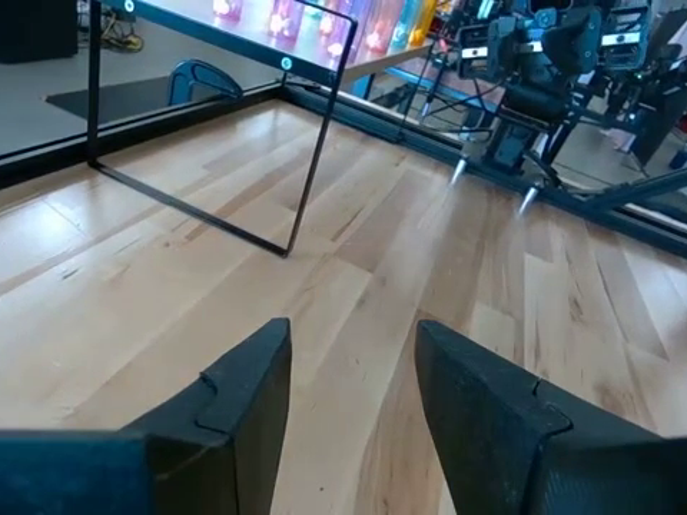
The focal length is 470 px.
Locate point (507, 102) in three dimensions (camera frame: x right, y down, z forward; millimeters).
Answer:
(229, -218, 662)

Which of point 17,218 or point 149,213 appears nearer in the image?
point 17,218

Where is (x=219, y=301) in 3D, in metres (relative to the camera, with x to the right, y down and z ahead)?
(-0.085, 0.030, 0.313)

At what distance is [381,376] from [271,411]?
0.758ft

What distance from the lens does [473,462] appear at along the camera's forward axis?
0.257ft

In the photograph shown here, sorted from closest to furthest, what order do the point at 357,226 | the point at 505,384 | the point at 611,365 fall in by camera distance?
the point at 505,384 → the point at 611,365 → the point at 357,226

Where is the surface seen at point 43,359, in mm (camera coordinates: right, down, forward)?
(-160, 55, 238)

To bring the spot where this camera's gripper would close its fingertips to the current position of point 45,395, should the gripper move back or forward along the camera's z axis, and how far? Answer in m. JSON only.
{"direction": "forward", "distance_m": 0.112}

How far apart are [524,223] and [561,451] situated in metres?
0.580

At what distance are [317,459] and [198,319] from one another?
0.116m

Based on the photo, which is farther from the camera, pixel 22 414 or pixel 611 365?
pixel 611 365

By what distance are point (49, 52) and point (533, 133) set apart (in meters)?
3.611

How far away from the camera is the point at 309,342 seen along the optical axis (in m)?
0.307

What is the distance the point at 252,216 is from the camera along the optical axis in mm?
415

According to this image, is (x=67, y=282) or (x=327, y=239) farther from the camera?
(x=327, y=239)

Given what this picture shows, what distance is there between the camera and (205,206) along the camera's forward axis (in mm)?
405

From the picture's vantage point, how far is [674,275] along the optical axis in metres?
0.599

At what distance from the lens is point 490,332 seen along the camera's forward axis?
0.376m

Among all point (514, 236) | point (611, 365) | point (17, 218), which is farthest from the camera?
point (514, 236)

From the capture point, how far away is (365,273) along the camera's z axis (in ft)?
1.288

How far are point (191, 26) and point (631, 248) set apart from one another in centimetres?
60.2

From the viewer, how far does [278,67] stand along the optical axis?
1.027 feet

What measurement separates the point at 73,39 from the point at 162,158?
3644 millimetres

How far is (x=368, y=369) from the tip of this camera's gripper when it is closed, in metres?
0.200

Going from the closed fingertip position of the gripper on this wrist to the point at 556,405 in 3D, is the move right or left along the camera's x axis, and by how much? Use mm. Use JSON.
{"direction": "right", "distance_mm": 26}

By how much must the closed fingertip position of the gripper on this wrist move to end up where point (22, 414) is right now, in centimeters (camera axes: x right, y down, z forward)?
(-15.8, 5.5, 10.2)

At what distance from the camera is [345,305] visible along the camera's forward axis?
1.146ft
